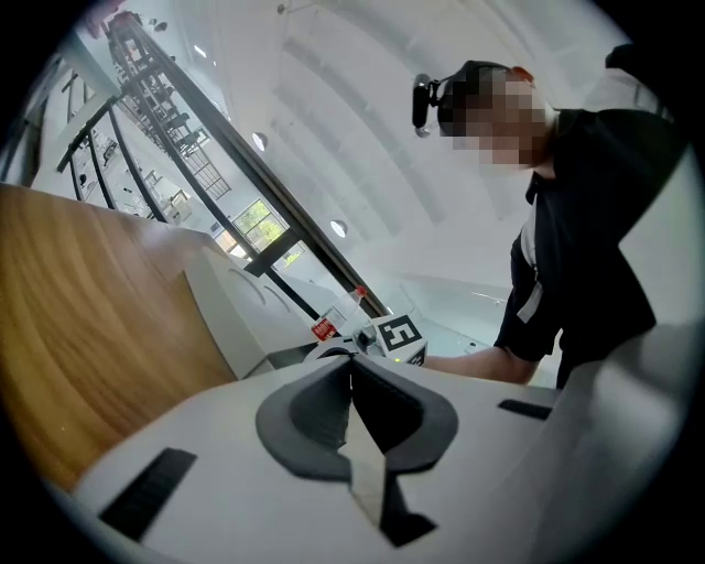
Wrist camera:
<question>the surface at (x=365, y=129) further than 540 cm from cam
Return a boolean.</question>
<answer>False</answer>
